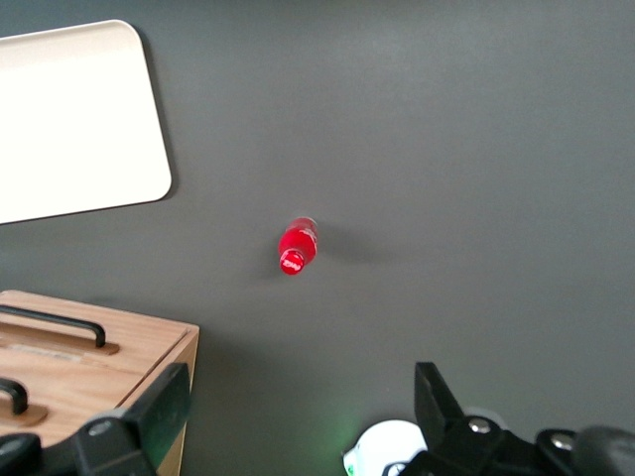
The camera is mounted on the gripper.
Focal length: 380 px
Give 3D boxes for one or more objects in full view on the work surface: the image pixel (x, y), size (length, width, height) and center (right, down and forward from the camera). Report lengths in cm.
1. red bottle: [297, 248]; [5.1, 4.5, 16.2]; [-2.7, 0.5, 54.4] cm

